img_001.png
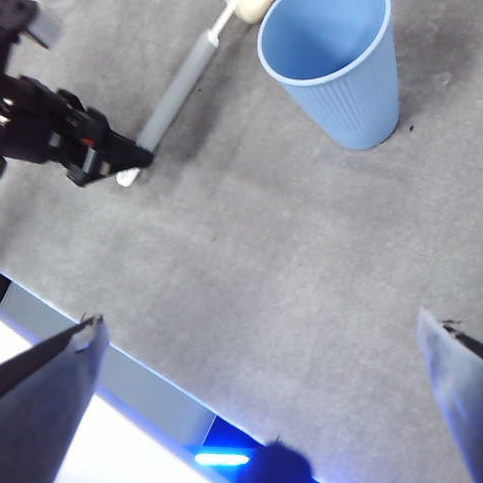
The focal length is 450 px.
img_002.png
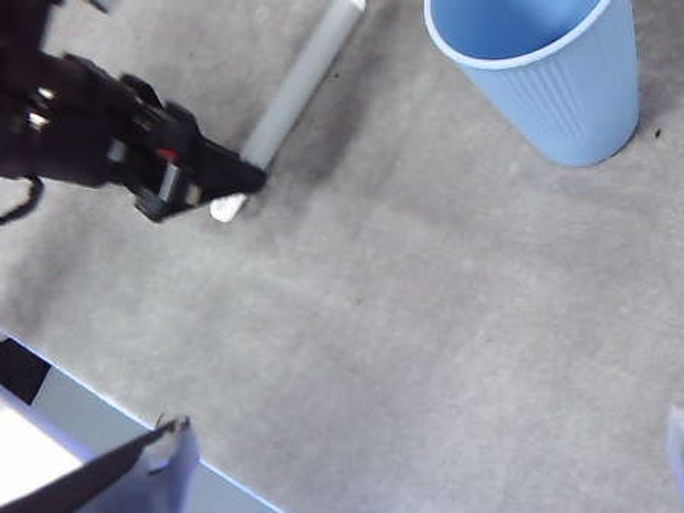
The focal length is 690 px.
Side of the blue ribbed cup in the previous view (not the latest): right.
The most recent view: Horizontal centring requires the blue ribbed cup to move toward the left.
